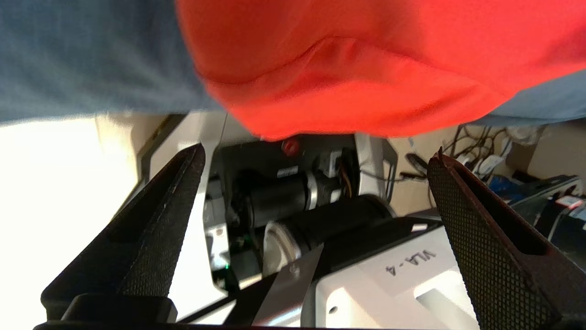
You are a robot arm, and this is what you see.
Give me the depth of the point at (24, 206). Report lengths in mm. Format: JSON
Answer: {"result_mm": 581}
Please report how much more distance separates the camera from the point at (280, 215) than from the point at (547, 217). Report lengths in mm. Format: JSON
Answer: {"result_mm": 173}
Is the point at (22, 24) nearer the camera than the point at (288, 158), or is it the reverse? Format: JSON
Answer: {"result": "point at (22, 24)"}
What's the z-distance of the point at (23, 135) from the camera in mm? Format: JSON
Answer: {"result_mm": 527}
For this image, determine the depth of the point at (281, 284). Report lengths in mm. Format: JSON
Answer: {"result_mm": 284}
